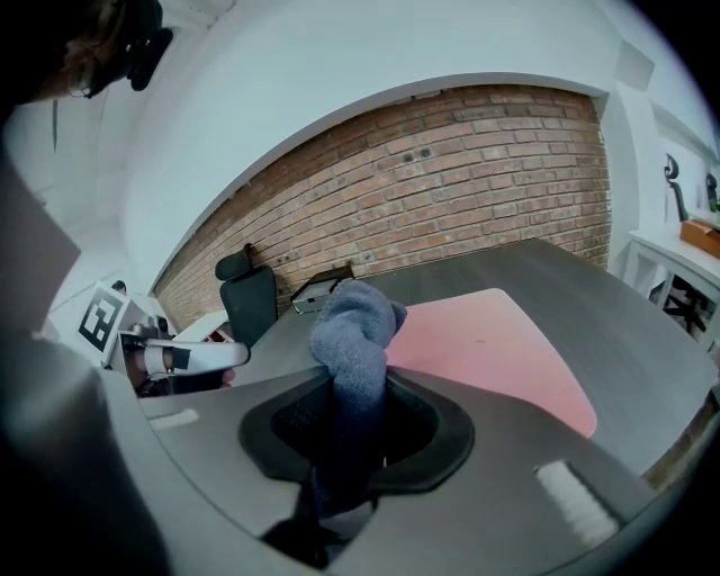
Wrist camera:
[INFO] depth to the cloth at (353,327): 104 mm
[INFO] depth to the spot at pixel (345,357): 89 mm
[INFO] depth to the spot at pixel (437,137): 505 mm
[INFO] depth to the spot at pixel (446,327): 355 mm
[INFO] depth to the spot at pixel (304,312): 681 mm
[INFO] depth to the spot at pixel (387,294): 597 mm
